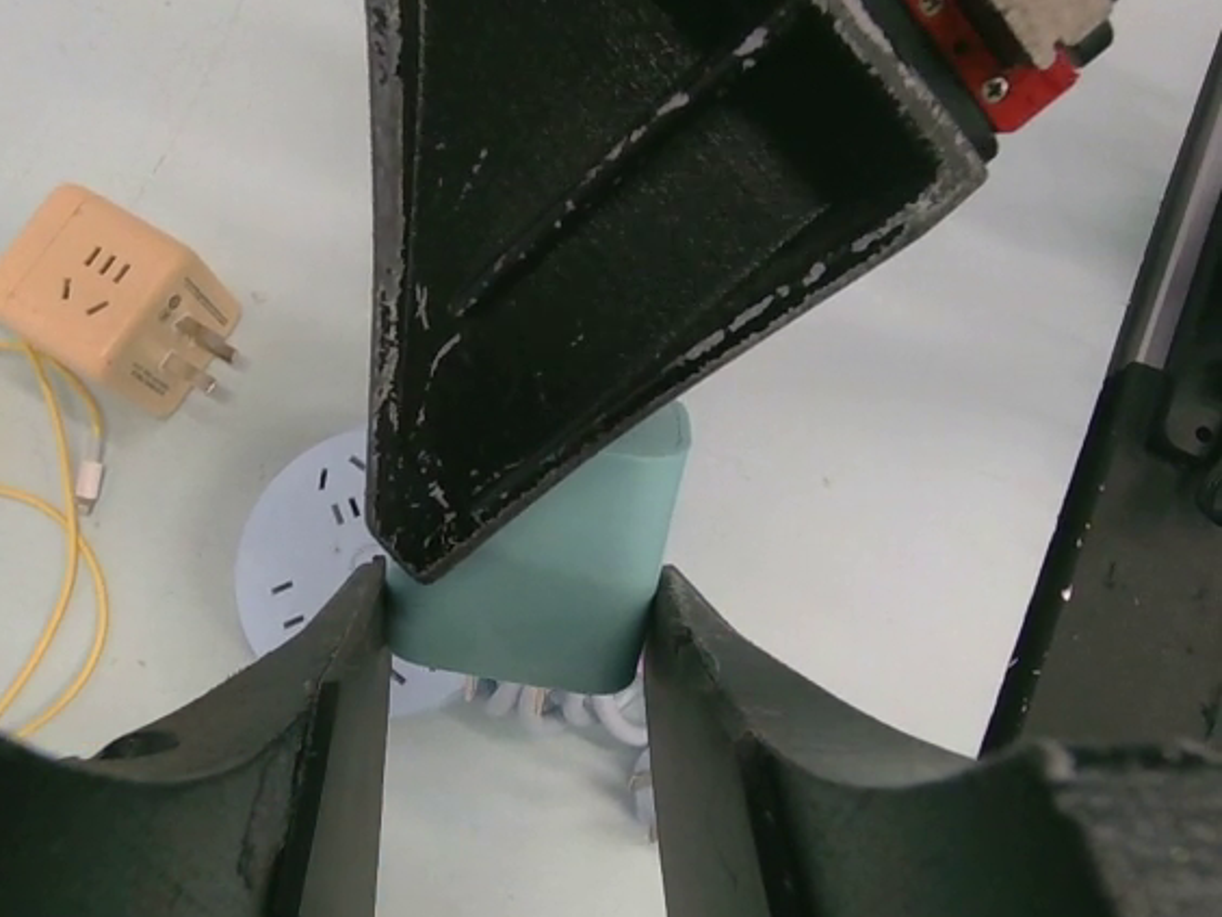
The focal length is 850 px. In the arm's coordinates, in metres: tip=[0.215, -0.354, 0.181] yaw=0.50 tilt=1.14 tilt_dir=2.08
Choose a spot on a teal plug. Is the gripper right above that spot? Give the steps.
Teal plug: pixel (544, 610)
Going straight down, the gripper lands at: (525, 588)
Offset right in the picture ≈ 0.003 m
Offset up in the picture ≈ -0.006 m
Picture right, in the arm's axes = (cos(yaw), sin(yaw)) = (cos(0.50), sin(0.50)) = (0.878, 0.479)
Picture up, in the arm's axes = (-sin(yaw), cos(yaw)) = (-0.479, 0.878)
Move = offset right × picture right + offset up × picture up = 0.003 × (0.878, 0.479) + (-0.006) × (-0.479, 0.878) = (0.006, -0.004) m
New position = tip + move = (0.215, -0.354) + (0.006, -0.004) = (0.221, -0.358) m
Distance to move = √(0.006² + (-0.004)²) = 0.007 m
Lined up (within 0.02 m)? 0.007 < 0.02, so yes
